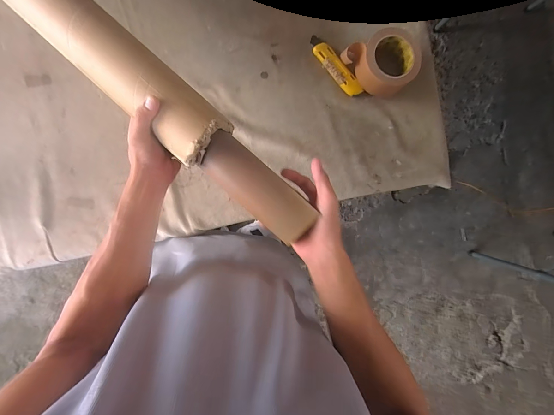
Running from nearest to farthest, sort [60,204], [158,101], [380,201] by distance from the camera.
[158,101] < [60,204] < [380,201]

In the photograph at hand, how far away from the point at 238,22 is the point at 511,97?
1552 millimetres

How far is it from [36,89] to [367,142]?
2.238 ft

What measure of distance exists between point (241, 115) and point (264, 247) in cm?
27.6

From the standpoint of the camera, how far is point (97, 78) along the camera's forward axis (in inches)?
13.42

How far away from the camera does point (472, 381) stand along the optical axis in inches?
57.73

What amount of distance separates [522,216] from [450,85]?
0.849m

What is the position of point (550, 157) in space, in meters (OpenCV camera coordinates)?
(1.364, -0.252, 1.338)

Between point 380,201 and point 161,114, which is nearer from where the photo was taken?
point 161,114

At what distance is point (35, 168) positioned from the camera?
54.9 cm

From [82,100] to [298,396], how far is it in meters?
0.643

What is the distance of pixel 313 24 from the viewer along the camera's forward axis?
54.0cm

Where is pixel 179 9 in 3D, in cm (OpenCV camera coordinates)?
(-19.6, -39.8, 53.9)

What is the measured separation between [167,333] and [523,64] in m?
1.910

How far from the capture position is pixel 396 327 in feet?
4.460

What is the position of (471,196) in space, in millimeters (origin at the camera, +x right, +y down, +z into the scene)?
(990, -55, 1364)

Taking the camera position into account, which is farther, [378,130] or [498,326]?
[498,326]

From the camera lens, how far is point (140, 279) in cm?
33.7

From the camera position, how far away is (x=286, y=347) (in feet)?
0.817

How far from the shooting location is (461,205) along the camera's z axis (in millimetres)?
1377

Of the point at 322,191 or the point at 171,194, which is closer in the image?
the point at 322,191

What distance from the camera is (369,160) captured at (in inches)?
22.37

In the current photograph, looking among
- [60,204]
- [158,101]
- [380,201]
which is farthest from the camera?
[380,201]
